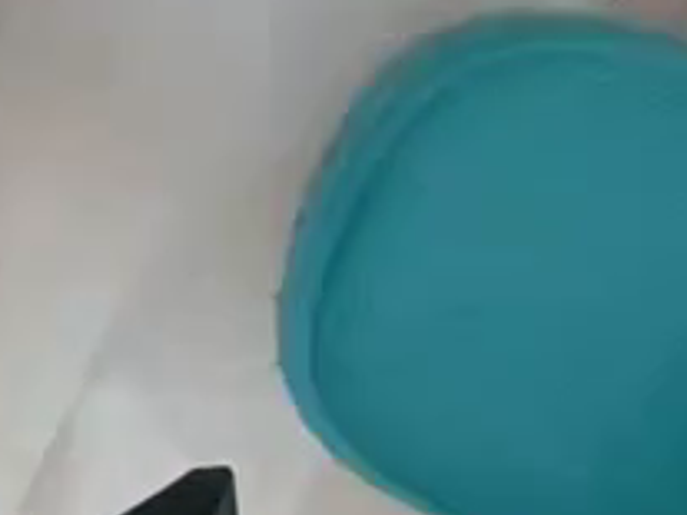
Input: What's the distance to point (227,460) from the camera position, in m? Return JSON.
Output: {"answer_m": 0.191}
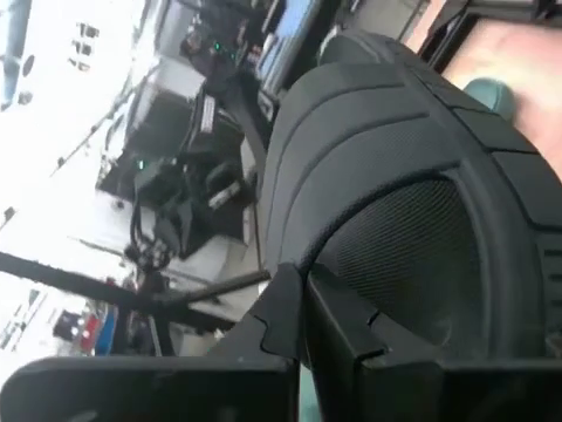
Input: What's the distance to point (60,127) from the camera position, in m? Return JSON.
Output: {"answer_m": 3.640}
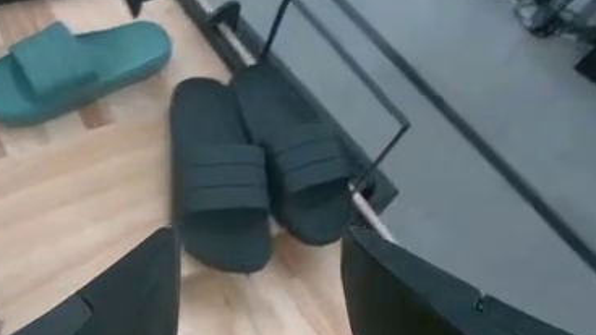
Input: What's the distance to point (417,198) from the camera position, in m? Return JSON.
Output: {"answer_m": 1.900}
